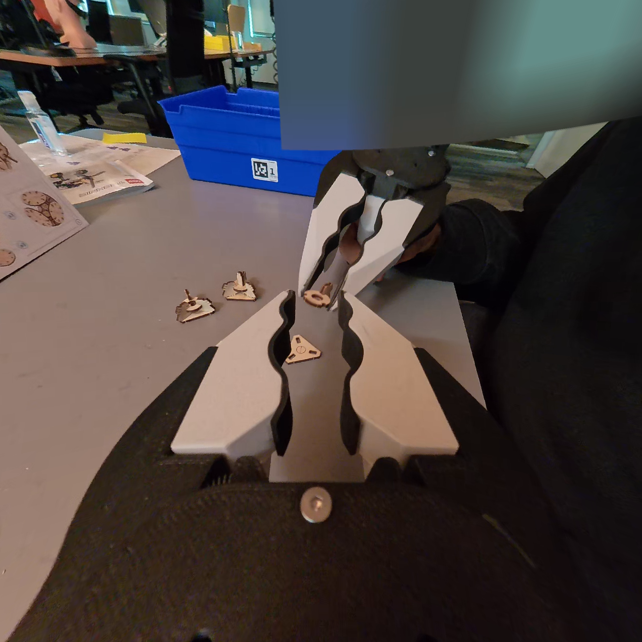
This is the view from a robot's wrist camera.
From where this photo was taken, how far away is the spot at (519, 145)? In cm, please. ~357.8 cm
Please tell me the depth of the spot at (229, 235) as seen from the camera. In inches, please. ~13.4 in
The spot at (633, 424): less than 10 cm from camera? nope
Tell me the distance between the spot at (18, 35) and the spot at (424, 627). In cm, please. ~274.4 cm
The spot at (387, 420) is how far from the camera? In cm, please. ~7.0 cm
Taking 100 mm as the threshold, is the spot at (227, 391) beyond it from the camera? nope
